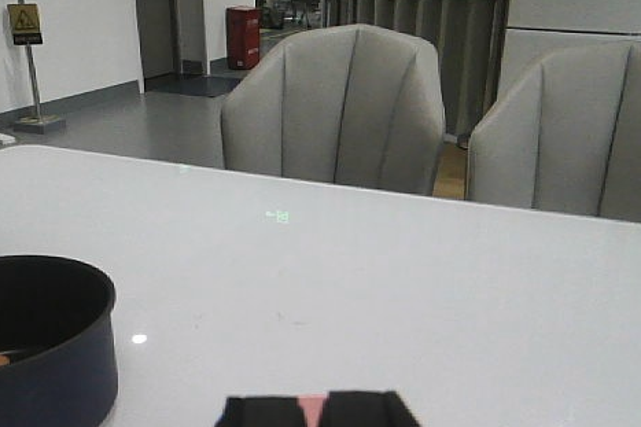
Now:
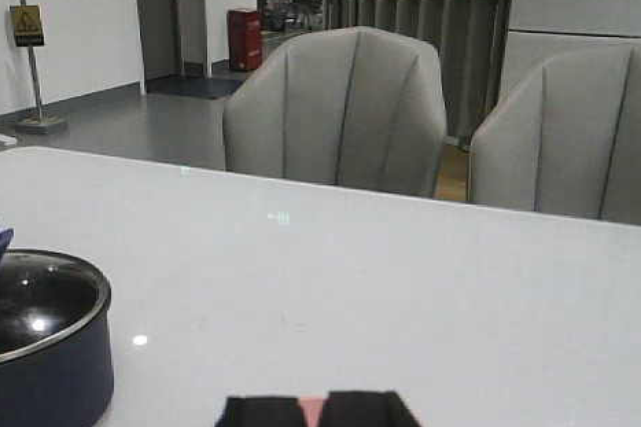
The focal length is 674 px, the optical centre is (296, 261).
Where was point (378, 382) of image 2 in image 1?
[377, 382]
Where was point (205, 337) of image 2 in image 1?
[203, 335]
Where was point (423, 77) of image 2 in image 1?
[421, 75]
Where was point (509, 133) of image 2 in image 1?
[508, 131]
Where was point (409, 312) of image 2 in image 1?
[407, 310]
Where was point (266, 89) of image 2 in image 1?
[265, 87]
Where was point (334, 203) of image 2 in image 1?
[332, 201]
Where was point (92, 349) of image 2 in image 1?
[95, 350]
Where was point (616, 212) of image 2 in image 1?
[615, 209]
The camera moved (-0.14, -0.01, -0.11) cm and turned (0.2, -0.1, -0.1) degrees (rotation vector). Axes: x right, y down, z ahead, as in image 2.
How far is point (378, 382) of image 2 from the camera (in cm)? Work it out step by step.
Same point in image 1: (377, 382)
Lens distortion: small
Without the rotation = (377, 382) rotated by (-0.2, 0.1, 0.1) degrees = (378, 385)
Shift in y = 385 - 382 = 3 px, too small to triangulate
Depth ≈ 53.7 cm
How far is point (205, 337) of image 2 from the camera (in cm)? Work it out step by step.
Same point in image 1: (203, 335)
Lens distortion: small
Without the rotation = (203, 335) rotated by (-0.2, 0.1, 0.1) degrees = (204, 337)
Shift in x = 204 - 205 = -1 px, too small to triangulate
Depth ≈ 59.6 cm
